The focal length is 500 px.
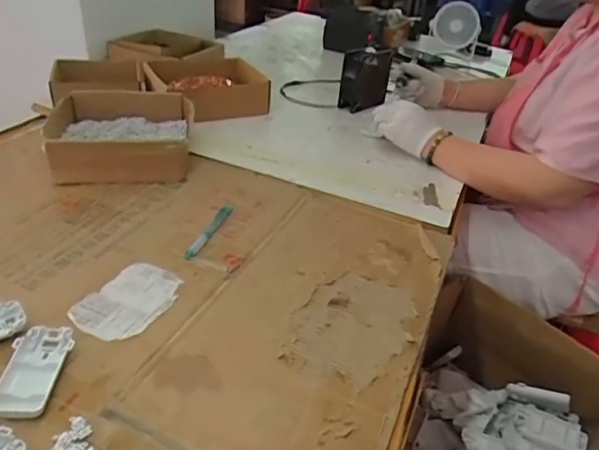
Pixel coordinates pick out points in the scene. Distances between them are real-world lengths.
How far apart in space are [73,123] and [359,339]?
61.7cm

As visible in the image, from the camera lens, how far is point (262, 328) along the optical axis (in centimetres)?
53.2

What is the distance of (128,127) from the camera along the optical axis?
2.760 feet

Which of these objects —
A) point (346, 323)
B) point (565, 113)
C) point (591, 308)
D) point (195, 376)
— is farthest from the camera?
point (591, 308)

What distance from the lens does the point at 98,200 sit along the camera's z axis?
69.4 centimetres

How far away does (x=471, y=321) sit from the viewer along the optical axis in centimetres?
86.1

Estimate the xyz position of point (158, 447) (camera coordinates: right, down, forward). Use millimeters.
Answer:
(-117, 184, 415)

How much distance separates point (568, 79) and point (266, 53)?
73.5 cm

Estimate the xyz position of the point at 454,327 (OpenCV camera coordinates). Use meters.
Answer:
(0.279, 0.184, 0.901)

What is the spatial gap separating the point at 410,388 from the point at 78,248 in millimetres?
416

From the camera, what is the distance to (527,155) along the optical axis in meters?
0.76

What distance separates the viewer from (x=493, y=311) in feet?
2.65

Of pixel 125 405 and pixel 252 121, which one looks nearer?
pixel 125 405

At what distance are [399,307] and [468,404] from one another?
30.6cm

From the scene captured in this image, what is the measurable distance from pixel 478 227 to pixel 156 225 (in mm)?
512

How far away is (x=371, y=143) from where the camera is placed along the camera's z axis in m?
0.89

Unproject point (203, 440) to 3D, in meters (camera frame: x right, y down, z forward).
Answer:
(-0.081, 0.182, 0.424)

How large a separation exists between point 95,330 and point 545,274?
676 mm

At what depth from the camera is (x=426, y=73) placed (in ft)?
3.23

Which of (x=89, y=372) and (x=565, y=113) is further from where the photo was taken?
(x=565, y=113)

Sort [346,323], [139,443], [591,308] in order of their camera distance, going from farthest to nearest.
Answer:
[591,308]
[346,323]
[139,443]

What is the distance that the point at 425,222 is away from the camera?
71.7 centimetres
